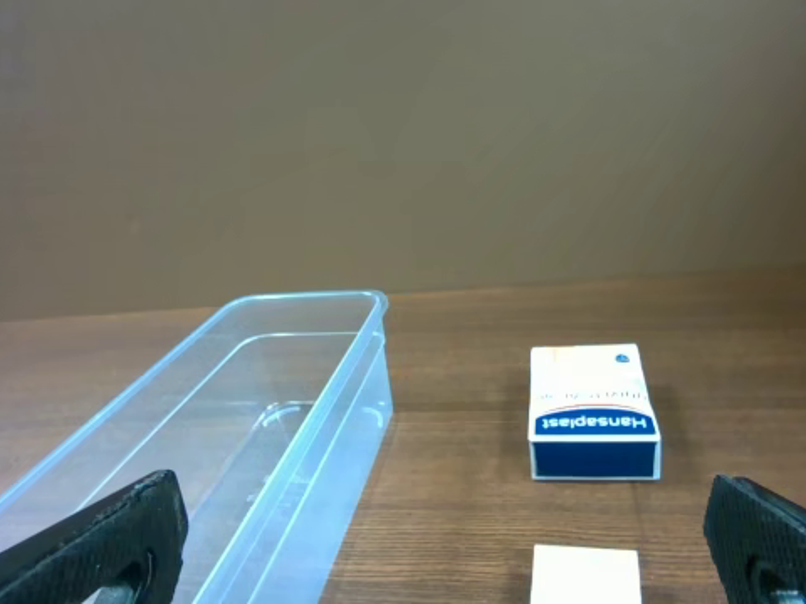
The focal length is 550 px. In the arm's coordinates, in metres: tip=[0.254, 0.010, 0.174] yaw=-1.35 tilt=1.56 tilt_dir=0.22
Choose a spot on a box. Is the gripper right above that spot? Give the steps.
Box: at (593, 426)
Where the gripper would land: below the image
Error right in the image ≈ 0.066 m
Error up in the image ≈ 0.201 m
Image right, in the arm's axes = (cos(yaw), sin(yaw)) = (cos(-1.35), sin(-1.35)) = (0.219, -0.976)
Image up, in the arm's axes = (-sin(yaw), cos(yaw)) = (0.976, 0.219)
Move = error right * image right + error up * image up = 0.066 * (0.219, -0.976) + 0.201 * (0.976, 0.219) = (0.211, -0.020) m
Goal = tip + move = (0.254, 0.010) + (0.211, -0.020) = (0.465, -0.010) m
Length of the move = sqrt(0.211^2 + (-0.020)^2) = 0.212 m
Lined up (within 0.02 m)? 0.212 >= 0.02, so no
